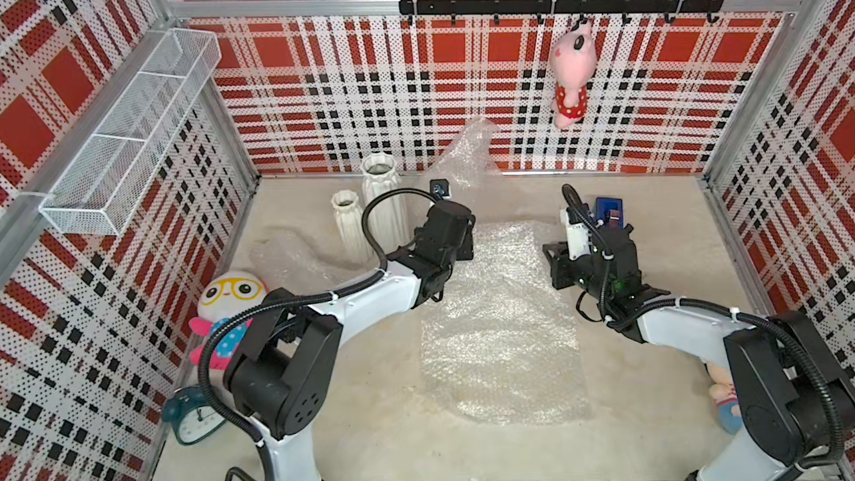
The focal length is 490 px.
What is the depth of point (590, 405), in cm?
87.5
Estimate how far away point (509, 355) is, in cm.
92.9
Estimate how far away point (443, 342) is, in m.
0.92
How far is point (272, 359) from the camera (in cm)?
51.8
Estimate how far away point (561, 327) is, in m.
0.94
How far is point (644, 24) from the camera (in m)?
0.97
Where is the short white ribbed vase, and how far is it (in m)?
(347, 203), 0.960 m
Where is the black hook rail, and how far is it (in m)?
(545, 8), 0.893 m
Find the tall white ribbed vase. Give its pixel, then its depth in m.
(379, 168), 0.970 m
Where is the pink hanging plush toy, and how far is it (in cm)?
(572, 55), 91.7 cm
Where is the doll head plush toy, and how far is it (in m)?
(722, 390), 0.821 m
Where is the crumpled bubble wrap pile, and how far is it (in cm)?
(471, 170), 119.3 cm
